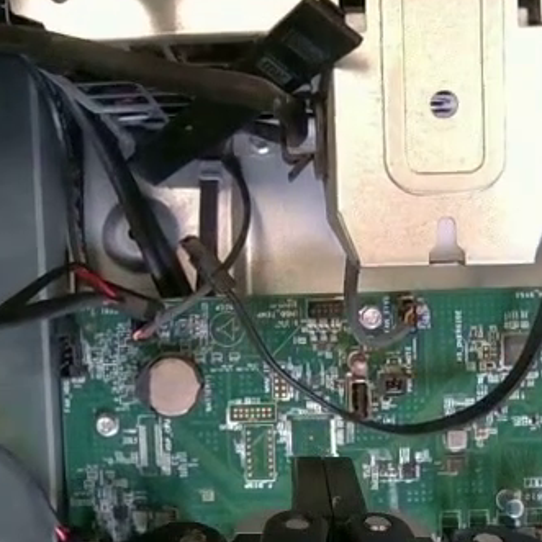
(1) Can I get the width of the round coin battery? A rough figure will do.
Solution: 0.02 metres
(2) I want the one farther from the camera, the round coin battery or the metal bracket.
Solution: the round coin battery
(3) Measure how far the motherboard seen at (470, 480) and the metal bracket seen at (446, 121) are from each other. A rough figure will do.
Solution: 0.14 metres
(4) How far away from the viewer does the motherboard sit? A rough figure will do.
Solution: 0.23 metres
